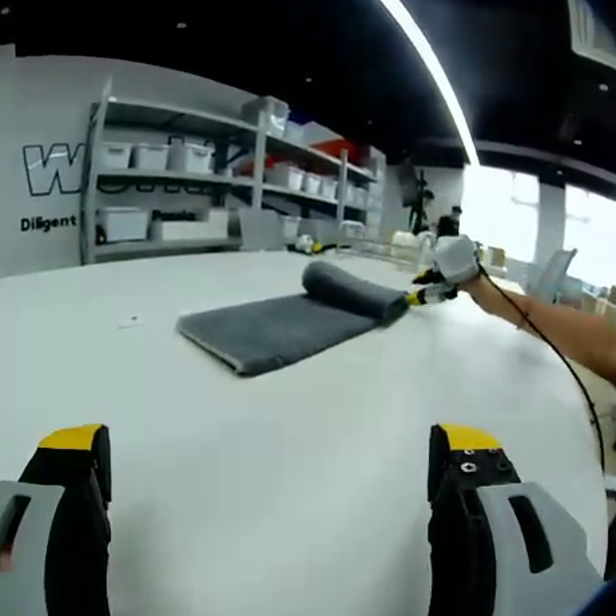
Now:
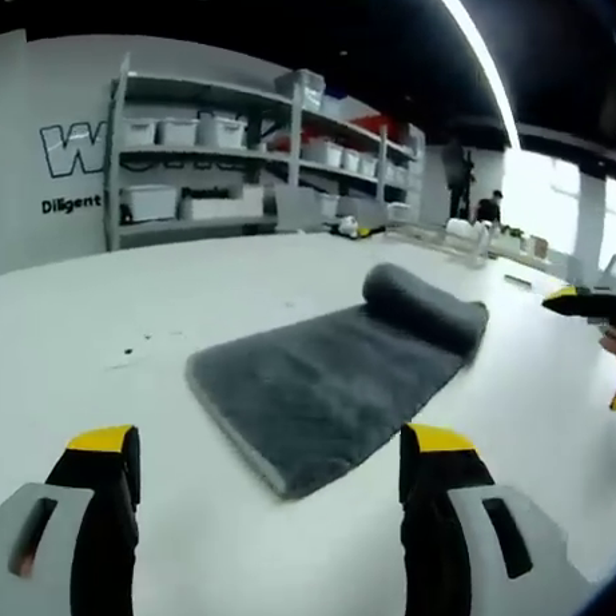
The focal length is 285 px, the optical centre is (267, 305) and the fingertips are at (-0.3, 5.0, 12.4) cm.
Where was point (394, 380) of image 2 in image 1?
[320, 329]
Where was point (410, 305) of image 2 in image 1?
[335, 285]
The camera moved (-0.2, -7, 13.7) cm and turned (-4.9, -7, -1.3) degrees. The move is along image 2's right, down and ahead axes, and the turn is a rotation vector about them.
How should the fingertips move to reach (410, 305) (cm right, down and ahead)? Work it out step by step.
Match in image 1: (335, 285)
Lens distortion: significant, but it mostly cancels in the depth
With the camera's turn undone = (335, 285) rotated by (4.9, 7, 1.3) degrees = (375, 261)
Shift in y = 261 - 305 = -44 px
Pixels from centre = 261 - 305 = -44 px
Depth = (focal length × move down - pixels from centre × move ahead) / shift = (285 × (-7) - (-44) × 13.7) / (-44) = (-1995 - (-602.8)) / (-44) = -1392.2 / (-44) = 31.6 cm
Right of the camera ≈ 17.5 cm
Down from the camera ≈ 0.0 cm
From the fingertips = (right, down, depth) - fingertips = (17.5, 0.0, 31.6) - (-0.3, 5.0, 12.4) = (17.8, -5.0, 19.2) cm
Is that point where the fingertips would close? no
